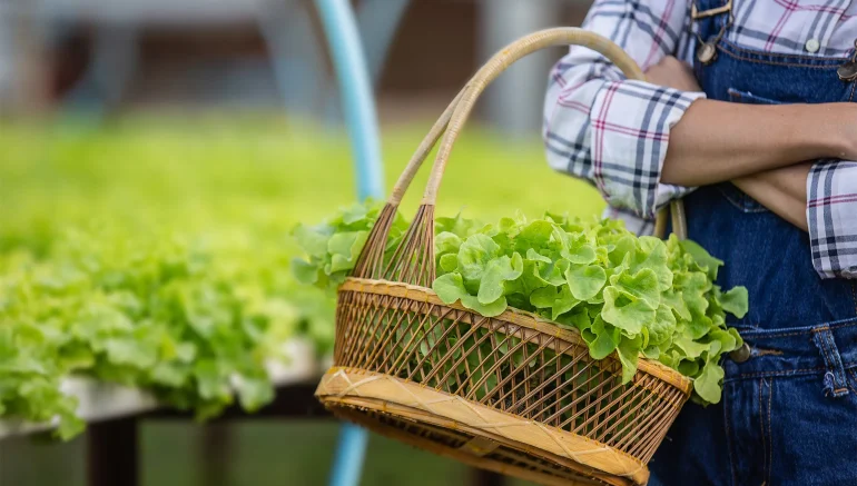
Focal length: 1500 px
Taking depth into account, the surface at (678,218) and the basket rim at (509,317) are 0.26 metres apart.
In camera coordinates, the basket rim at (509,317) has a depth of 1.24 metres.
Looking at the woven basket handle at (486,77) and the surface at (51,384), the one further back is the surface at (51,384).
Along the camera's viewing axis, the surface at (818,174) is 1.30 metres out.
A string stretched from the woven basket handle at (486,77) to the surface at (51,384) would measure 0.67 metres.
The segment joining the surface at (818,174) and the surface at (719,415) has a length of 0.24 metres.
